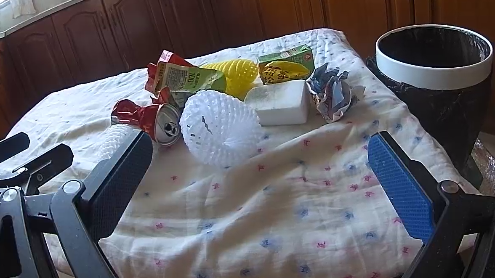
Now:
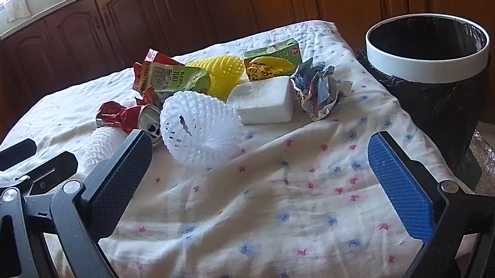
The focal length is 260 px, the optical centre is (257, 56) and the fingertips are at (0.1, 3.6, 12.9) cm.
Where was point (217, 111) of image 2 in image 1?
[238, 110]
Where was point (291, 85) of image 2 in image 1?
[306, 88]
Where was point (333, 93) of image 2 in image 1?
[347, 97]
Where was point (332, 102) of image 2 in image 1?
[346, 105]
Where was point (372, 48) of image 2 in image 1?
[382, 56]
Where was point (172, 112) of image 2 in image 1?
[195, 110]
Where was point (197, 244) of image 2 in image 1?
[218, 239]
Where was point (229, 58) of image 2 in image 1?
[244, 61]
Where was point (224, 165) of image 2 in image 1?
[243, 163]
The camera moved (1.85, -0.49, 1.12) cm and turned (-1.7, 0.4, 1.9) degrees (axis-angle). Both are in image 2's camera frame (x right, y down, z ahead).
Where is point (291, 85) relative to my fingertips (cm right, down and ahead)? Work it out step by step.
Match in image 1: (306, 88)
Lens distortion: too large to triangulate
Estimated depth ≈ 27.9 cm
Right of the camera = (x − centre x) × depth / focal length = (291 − 257) × 27.9 / 260 = 3.6 cm
Down from the camera = (y − centre y) × depth / focal length = (85 − 56) × 27.9 / 260 = 3.1 cm
Offset = (right, down, depth) − fingertips = (3.6, 3.1, 27.9) − (0.1, 3.6, 12.9) = (3.5, -0.5, 15.0) cm
Between the fingers? no
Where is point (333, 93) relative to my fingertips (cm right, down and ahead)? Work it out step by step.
Match in image 1: (347, 97)
Lens distortion: too large to triangulate
Estimated depth ≈ 24.2 cm
Right of the camera ≈ 7.4 cm
Down from the camera ≈ 3.6 cm
Offset = (right, down, depth) − fingertips = (7.4, 3.6, 24.2) − (0.1, 3.6, 12.9) = (7.3, 0.0, 11.3) cm
Between the fingers? no
